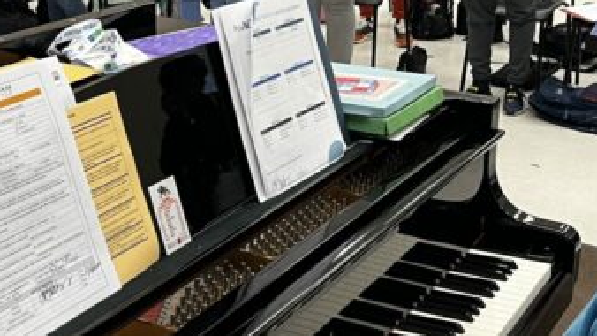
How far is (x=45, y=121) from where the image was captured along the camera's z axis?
4.25 feet

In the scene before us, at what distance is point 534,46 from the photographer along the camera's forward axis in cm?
569

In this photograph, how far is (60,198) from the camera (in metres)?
1.31

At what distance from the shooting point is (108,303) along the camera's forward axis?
53.5 inches

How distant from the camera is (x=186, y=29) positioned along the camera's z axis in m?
2.46

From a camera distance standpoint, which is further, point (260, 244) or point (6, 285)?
point (260, 244)

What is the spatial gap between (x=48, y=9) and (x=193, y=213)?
4333mm

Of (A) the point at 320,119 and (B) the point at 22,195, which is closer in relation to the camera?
(B) the point at 22,195

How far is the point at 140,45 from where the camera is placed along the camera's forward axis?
2.13 metres

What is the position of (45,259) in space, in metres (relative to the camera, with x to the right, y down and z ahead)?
(-0.30, 0.11, 1.29)

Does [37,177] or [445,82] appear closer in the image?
[37,177]

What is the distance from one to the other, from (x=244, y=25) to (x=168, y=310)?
1.50ft

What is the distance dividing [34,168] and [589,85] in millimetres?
4286

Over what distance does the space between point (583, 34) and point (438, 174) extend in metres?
3.62

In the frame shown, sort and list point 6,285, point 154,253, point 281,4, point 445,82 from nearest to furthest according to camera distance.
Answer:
point 6,285 < point 154,253 < point 281,4 < point 445,82

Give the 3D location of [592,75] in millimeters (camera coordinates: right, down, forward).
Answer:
(1640, -515, 5664)

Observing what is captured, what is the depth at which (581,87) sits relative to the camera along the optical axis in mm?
5171

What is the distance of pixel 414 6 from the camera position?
634cm

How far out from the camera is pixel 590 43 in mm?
3034

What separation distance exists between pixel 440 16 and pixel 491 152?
4337 millimetres

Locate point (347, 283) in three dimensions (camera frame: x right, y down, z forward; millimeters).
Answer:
(77, 179, 1627)

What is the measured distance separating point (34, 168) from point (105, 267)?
17cm

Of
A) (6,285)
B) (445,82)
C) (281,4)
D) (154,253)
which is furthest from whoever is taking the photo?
(445,82)
